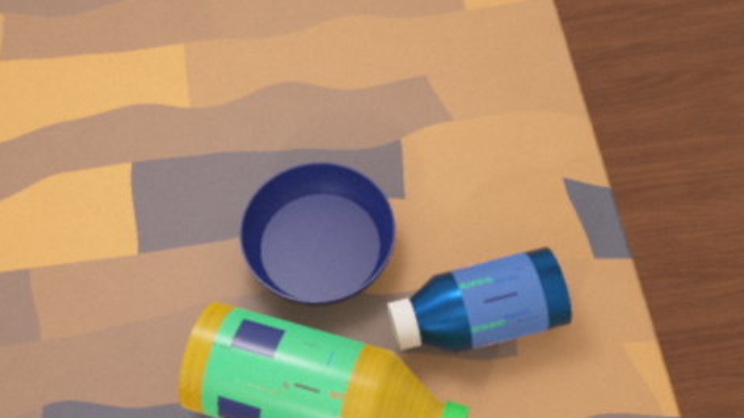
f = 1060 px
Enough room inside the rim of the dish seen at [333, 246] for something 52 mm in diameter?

yep

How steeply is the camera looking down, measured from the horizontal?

62°

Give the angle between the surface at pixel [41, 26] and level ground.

0°

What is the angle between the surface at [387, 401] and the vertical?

57°

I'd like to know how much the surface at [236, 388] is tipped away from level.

40°

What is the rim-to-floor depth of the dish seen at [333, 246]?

25 mm

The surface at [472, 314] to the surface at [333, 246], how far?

121 mm

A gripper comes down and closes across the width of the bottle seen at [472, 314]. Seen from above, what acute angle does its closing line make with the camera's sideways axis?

79°

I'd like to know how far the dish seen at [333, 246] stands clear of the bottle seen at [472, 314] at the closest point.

19 mm

